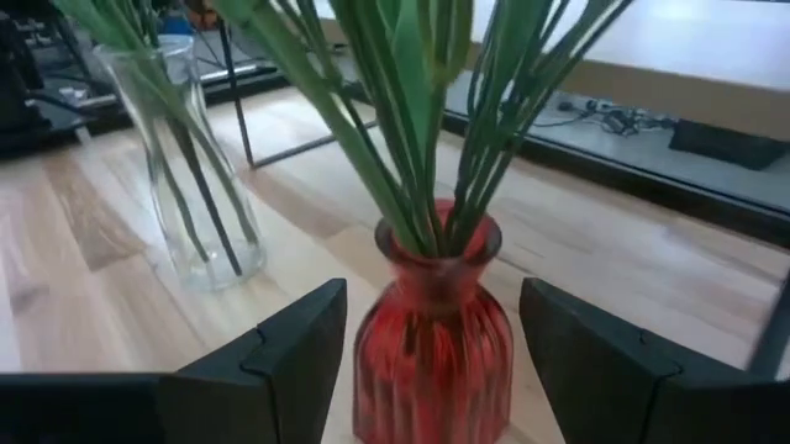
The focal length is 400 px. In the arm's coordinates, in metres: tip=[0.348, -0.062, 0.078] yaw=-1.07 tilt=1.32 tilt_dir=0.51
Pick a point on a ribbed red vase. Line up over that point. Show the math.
Ribbed red vase: pixel (431, 352)
Where the gripper would land: (430, 359)
Gap right in the image ≈ 0.001 m
Gap up in the image ≈ 0.002 m
Image right, in the arm's axes = (cos(yaw), sin(yaw)) = (cos(-1.07), sin(-1.07)) = (0.480, -0.877)
Image up, in the arm's axes = (-sin(yaw), cos(yaw)) = (0.877, 0.480)
Move = gap right · image right + gap up · image up = 0.001 · (0.480, -0.877) + 0.002 · (0.877, 0.480) = (0.002, 0.000) m
New position = tip + move = (0.348, -0.062) + (0.002, 0.000) = (0.350, -0.062) m
Distance to move = √(0.002² + 0.000²) = 0.002 m
Lined up before the move (within 0.02 m)? 0.002 < 0.02, so yes
